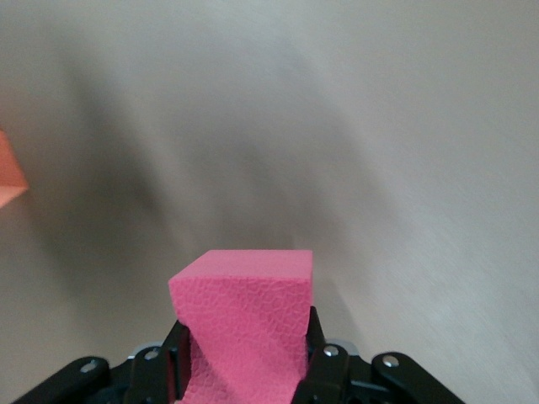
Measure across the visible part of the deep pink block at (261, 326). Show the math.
Actual size ≈ 5.0 cm
Opposite edges: (189, 326), (306, 326)
Size in pixels = 306 - 189 = 117 px
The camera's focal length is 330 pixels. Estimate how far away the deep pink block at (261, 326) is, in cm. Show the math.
Distance from the camera = focal length · actual size / size in pixels = 330 · 5.0 / 117 = 14.1 cm
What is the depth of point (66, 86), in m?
0.28
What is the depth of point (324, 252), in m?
0.23
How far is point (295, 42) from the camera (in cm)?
23.1
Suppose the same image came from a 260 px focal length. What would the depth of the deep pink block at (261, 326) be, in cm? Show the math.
Distance from the camera = focal length · actual size / size in pixels = 260 · 5.0 / 117 = 11.1 cm
